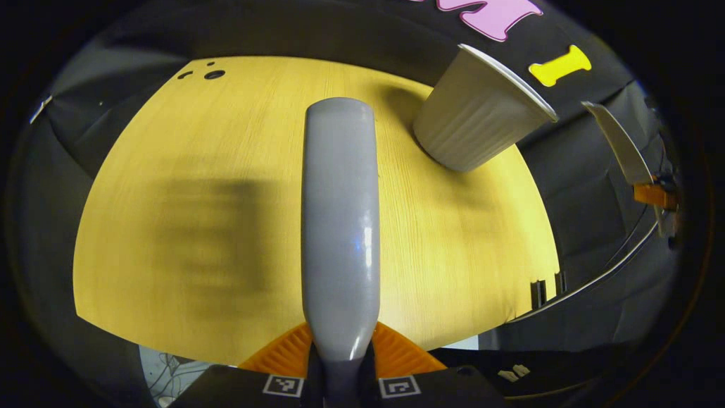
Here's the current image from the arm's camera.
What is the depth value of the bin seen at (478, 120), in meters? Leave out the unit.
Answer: 0.302
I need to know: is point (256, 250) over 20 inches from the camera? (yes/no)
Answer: No.
